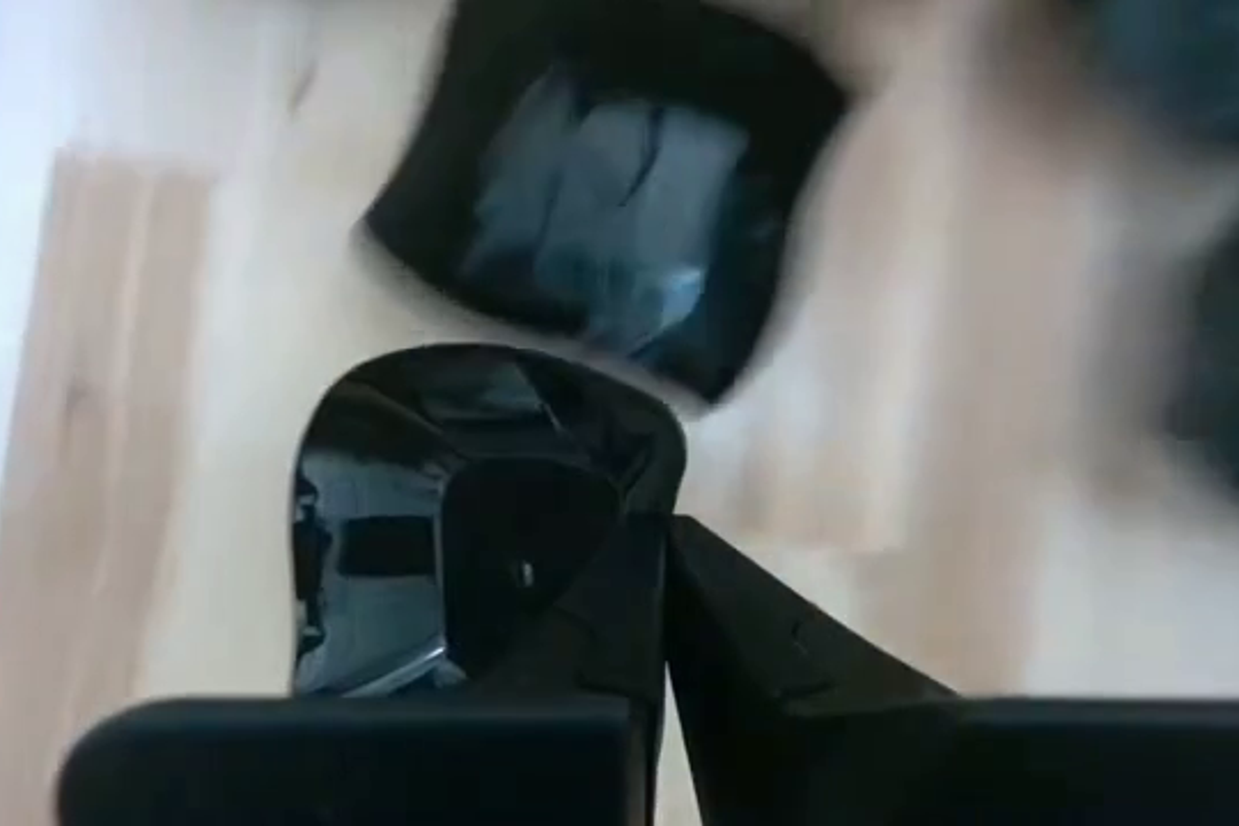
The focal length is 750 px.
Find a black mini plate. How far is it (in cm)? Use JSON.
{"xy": [586, 198], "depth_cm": 18.5}
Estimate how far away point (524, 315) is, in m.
0.184
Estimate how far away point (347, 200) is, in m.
0.186
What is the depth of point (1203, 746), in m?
0.035
